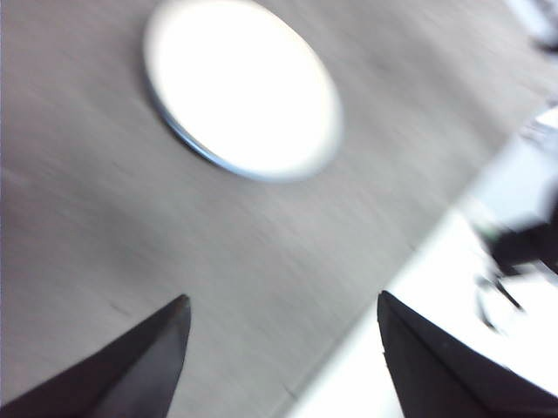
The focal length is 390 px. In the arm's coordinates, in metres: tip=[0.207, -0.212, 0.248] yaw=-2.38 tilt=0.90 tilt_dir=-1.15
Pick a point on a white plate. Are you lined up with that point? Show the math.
White plate: pixel (245, 87)
Where the gripper would land if lowered vertically: (176, 369)
Offset right in the image ≈ 0.036 m
Offset up in the image ≈ 0.287 m
Image right, in the arm's axes = (cos(yaw), sin(yaw)) = (cos(-2.38), sin(-2.38)) = (-0.724, -0.690)
Image up, in the arm's axes = (-sin(yaw), cos(yaw)) = (0.690, -0.724)
Move = offset right × image right + offset up × image up = 0.036 × (-0.724, -0.690) + 0.287 × (0.690, -0.724) = (0.172, -0.233) m
Goal = tip + move = (0.207, -0.212) + (0.172, -0.233) = (0.379, -0.445) m
Distance to move = √(0.172² + (-0.233)²) = 0.290 m
Lined up (within 0.02 m)? 0.290 ≥ 0.02, so no
